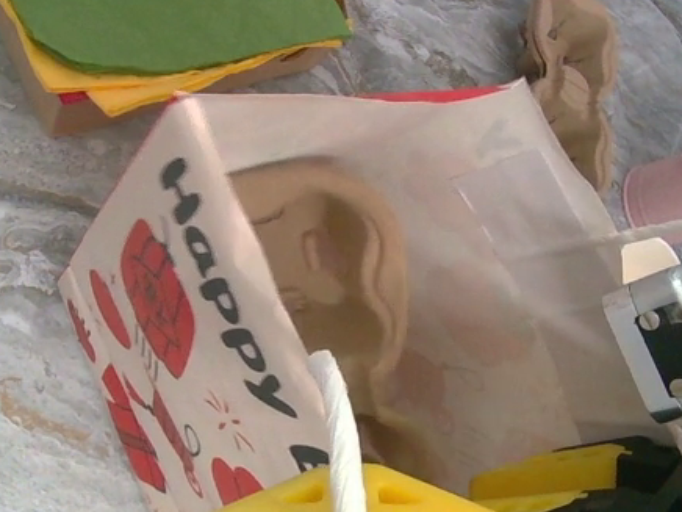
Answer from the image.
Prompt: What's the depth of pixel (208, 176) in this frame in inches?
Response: Estimated at 5.8 inches.

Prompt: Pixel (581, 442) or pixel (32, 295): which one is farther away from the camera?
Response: Pixel (32, 295) is further away.

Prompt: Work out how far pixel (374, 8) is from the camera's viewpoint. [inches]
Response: 20.4 inches.

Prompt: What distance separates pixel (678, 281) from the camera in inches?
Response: It's about 6.5 inches away.

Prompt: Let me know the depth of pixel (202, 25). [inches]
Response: Pixel (202, 25) sits about 14.3 inches away.

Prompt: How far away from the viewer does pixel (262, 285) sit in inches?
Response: I'd say 5.6 inches.

